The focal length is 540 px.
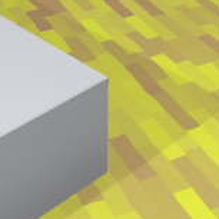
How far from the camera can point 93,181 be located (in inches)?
11.18

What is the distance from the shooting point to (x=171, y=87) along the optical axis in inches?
13.88

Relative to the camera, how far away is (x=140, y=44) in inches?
15.51

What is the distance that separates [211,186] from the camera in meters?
0.285

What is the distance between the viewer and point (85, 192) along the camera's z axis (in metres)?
0.279

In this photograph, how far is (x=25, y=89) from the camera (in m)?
0.243
